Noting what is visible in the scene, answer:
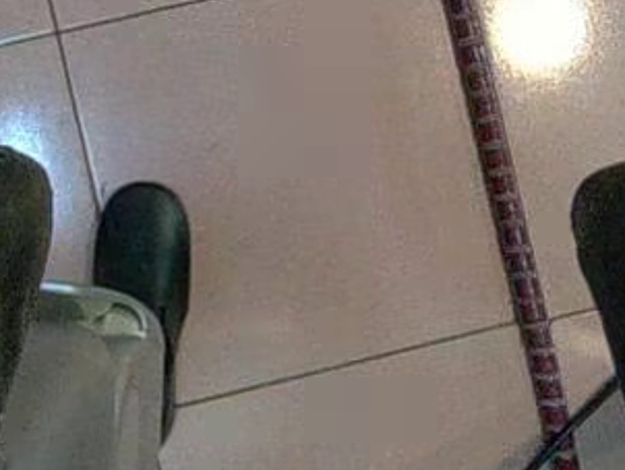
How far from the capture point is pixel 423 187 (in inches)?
25.81

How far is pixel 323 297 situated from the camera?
2.154 feet

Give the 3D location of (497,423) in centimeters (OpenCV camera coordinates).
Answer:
(14.3, 14.5, 68.6)

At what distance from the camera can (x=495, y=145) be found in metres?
0.637

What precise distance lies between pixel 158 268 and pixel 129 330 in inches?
9.20

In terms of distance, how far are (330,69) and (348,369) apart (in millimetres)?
233

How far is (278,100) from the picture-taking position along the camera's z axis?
630 millimetres

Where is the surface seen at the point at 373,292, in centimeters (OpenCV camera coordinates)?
(4.6, 4.4, 66.3)

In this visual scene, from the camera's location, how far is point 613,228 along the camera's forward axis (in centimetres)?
9.6

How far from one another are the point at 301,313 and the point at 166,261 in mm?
114

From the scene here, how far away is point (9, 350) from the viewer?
3.47 inches

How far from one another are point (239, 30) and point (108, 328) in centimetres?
32.9

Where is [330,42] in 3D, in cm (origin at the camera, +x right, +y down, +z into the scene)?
(1.3, -14.8, 63.0)

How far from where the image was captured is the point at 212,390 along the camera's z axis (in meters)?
0.652

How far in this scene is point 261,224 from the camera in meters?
0.641

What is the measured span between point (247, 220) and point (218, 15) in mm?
160

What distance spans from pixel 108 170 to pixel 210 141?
3.21 inches

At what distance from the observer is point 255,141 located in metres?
0.632
